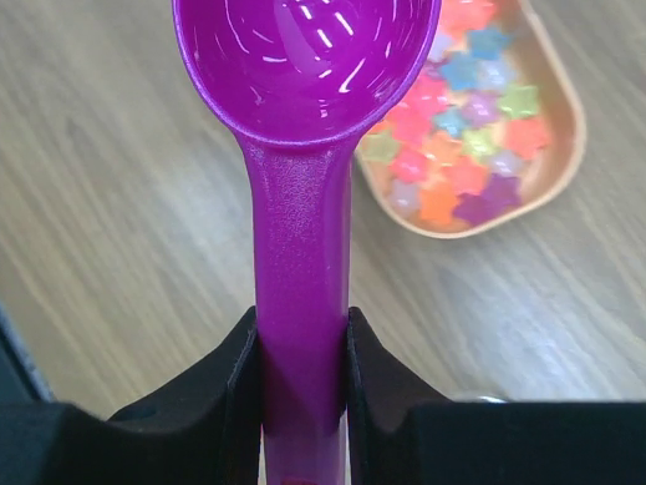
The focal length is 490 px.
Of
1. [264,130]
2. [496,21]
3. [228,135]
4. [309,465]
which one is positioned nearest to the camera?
[264,130]

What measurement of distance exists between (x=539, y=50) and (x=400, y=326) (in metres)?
0.159

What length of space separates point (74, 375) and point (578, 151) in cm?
32.0

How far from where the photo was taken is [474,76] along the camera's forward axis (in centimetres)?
26.3

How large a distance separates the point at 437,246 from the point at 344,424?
0.165 m

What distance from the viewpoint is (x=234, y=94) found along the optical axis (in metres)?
0.105

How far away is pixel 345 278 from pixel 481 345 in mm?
181

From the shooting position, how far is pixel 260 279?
114mm

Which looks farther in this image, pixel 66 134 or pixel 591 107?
pixel 66 134

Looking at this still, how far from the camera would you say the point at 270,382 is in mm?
121

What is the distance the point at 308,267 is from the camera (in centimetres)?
11.1

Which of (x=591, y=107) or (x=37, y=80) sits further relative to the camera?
(x=37, y=80)

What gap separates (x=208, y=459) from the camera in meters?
0.067

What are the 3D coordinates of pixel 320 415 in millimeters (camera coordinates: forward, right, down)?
(122, -1, 44)

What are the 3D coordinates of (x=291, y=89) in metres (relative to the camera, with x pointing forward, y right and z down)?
(0.108, -0.007, -0.034)

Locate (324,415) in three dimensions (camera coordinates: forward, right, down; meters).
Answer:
(0.123, 0.000, 0.044)

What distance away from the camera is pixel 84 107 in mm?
314

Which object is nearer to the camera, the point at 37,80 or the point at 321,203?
the point at 321,203

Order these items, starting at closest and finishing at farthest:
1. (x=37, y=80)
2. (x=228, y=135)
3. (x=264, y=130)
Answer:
(x=264, y=130), (x=228, y=135), (x=37, y=80)

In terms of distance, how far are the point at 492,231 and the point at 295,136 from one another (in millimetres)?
196

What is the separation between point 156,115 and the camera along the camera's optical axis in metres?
0.306

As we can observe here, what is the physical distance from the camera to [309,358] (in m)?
0.117

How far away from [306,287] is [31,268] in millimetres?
280
